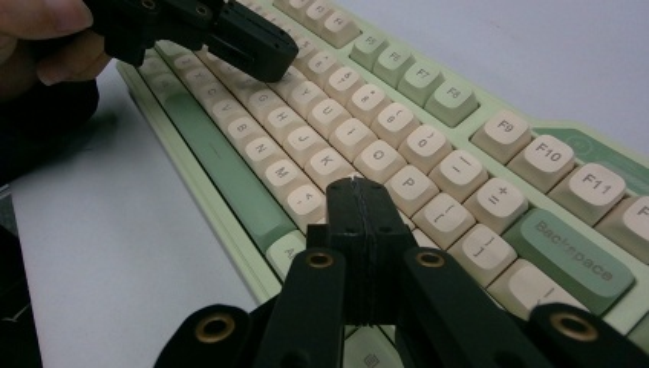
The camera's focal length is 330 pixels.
Rotating the image by a full turn, which half holds the keyboard at (519, 193), left or right?
right
Poking the keyboard at (519, 193) so it moves away from the image's vertical centre line: right or left side?
left
